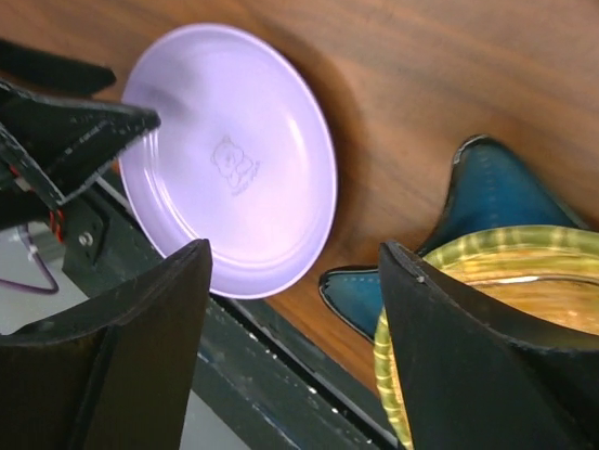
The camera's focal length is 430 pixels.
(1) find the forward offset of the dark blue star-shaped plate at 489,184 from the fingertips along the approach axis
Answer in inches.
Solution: roughly 2 inches
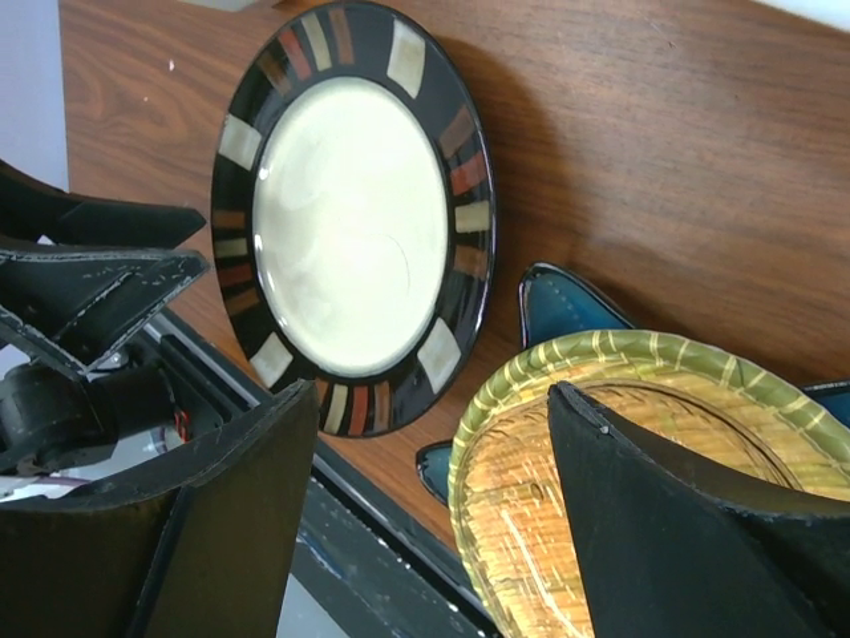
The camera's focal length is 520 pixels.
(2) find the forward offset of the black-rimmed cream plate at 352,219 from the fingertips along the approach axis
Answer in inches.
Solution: roughly 6 inches
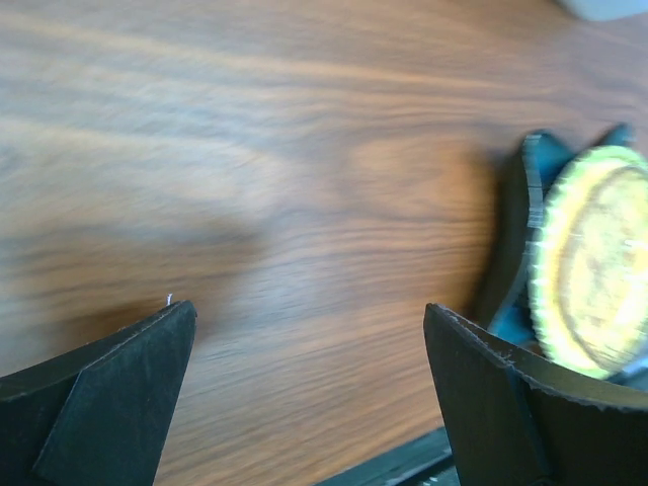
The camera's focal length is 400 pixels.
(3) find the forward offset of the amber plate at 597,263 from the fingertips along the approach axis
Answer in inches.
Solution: roughly 5 inches
